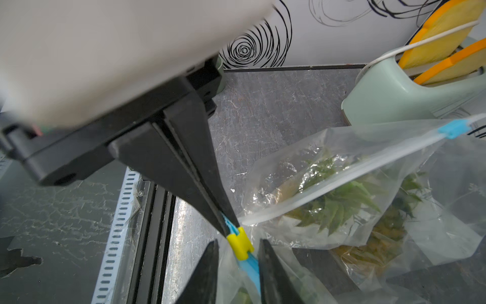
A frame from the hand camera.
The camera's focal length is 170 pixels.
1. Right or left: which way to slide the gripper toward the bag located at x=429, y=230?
Looks like right.
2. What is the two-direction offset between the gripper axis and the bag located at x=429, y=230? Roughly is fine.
Go 29 centimeters to the right and 13 centimeters down.
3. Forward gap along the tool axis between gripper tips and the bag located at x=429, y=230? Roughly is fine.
Approximately 12 centimeters.
